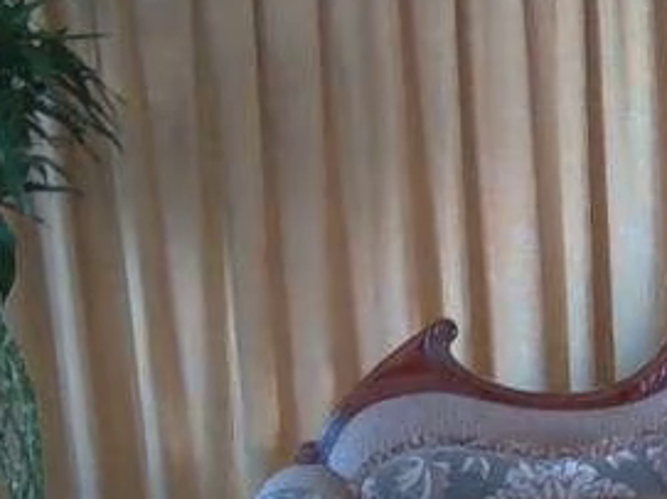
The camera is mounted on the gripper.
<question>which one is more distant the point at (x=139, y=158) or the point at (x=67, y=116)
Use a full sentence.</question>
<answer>Between the point at (x=139, y=158) and the point at (x=67, y=116), the more distant from the lens is the point at (x=139, y=158).</answer>
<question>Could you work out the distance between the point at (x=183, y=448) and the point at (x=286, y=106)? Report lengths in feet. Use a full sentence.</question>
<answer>As the crow flies, the point at (x=183, y=448) to the point at (x=286, y=106) is 3.3 ft.</answer>
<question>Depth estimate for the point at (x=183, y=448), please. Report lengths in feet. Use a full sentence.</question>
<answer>The point at (x=183, y=448) sits 9.2 ft from the camera.</answer>
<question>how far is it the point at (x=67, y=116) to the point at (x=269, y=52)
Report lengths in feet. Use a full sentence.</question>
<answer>The actual distance between the point at (x=67, y=116) and the point at (x=269, y=52) is close to 1.9 ft.</answer>
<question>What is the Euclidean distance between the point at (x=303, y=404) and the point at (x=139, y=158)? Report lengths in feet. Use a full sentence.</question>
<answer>Between the point at (x=303, y=404) and the point at (x=139, y=158), the distance is 2.6 ft.</answer>
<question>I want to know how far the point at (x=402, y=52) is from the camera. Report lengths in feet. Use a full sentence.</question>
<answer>The range from the camera to the point at (x=402, y=52) is 8.9 ft.</answer>
